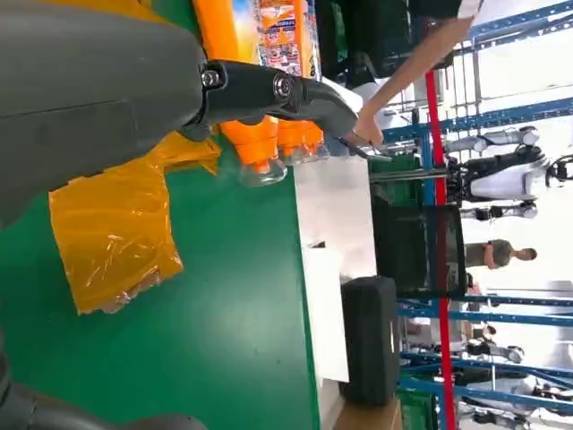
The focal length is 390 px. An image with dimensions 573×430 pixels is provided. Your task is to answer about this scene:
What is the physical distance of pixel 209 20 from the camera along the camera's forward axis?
1.392 ft

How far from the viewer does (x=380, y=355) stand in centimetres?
77.5

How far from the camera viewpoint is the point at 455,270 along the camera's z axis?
1.658 meters

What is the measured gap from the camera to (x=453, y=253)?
5.449ft

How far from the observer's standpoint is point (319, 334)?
2.237 feet

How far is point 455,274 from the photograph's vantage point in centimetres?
165.7

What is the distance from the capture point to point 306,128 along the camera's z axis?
1.823 feet

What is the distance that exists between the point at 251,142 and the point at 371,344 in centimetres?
52.1

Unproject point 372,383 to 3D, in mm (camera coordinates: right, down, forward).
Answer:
(170, 339, 776)

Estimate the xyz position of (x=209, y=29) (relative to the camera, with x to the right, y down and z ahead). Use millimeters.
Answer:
(-87, -211, 430)

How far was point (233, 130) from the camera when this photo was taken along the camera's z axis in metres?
0.442

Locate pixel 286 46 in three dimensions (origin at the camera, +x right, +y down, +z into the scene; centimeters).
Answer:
(-0.1, -22.2, 50.4)

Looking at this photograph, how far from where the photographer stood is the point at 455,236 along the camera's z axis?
5.446ft
